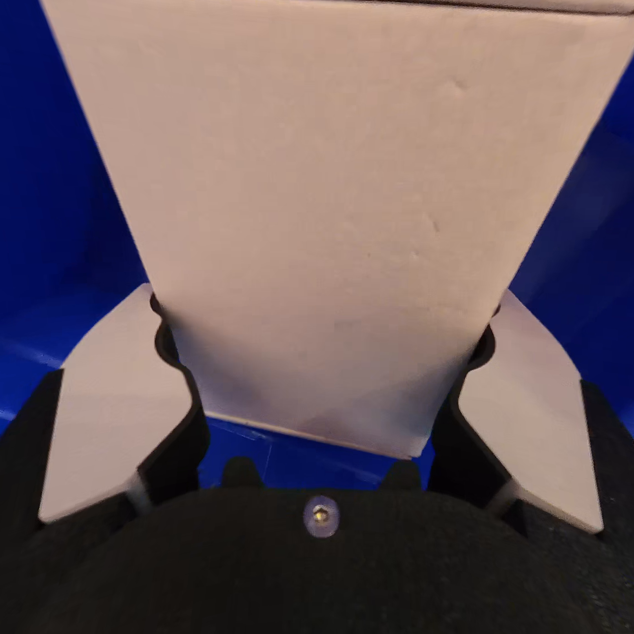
**How far is the spot at pixel column 438, row 380 from me, looking through this camera, in millimeters?**
110 millimeters

**distance from camera to the spot at pixel column 507, row 117, in millimeters?**
54 millimeters

**Guess how far the spot at pixel column 348, row 152 is from the lens. Answer in millimeters.**
64 millimeters

**depth from camera for the spot at pixel column 502, row 2
Answer in millimeters.**
44 millimeters

**Which of the spot at pixel column 581, row 277 and the spot at pixel column 450, row 326 is at the greater distance from the camera?**
the spot at pixel column 581, row 277

